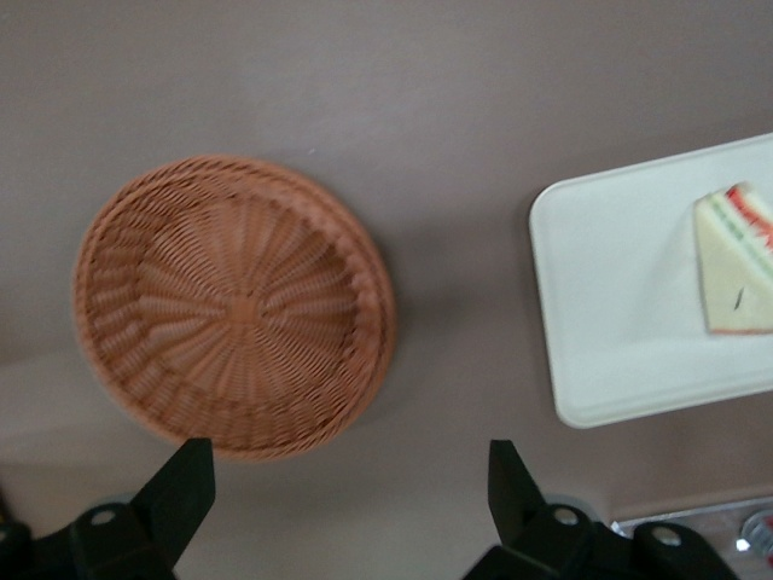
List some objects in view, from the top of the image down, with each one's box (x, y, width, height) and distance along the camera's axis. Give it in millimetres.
white rectangular tray: [530, 134, 243, 294]; 462 mm
brown wicker basket: [74, 156, 322, 304]; 461 mm

